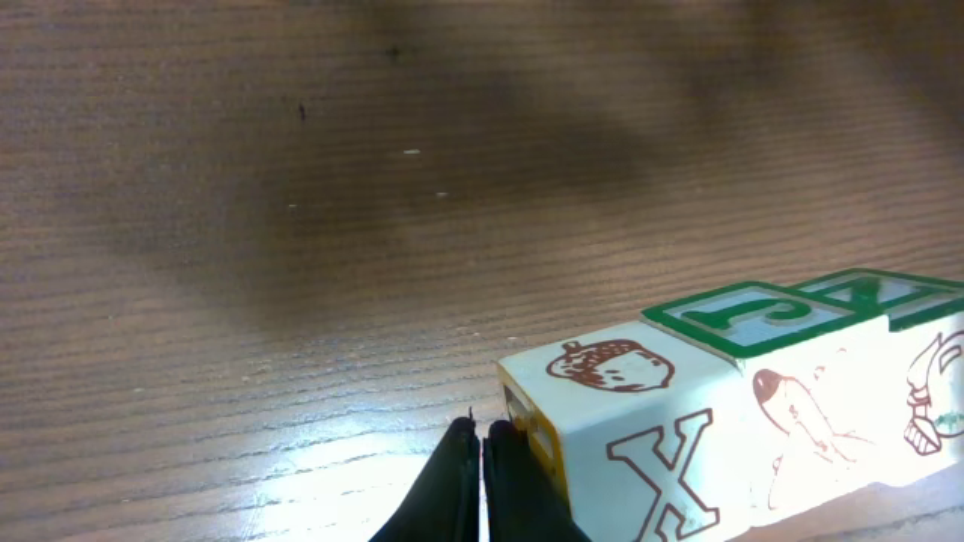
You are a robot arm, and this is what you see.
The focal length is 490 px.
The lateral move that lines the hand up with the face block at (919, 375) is 9 centimeters to the right.
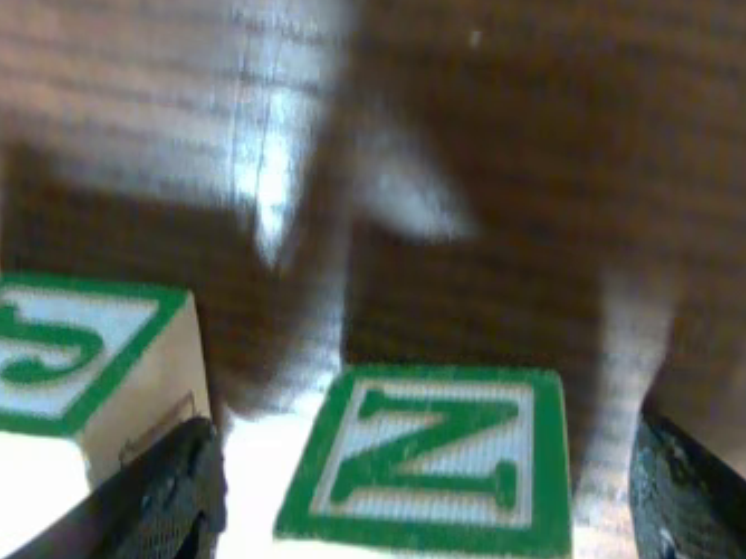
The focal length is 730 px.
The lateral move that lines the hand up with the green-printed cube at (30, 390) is 4 centimeters to the left.
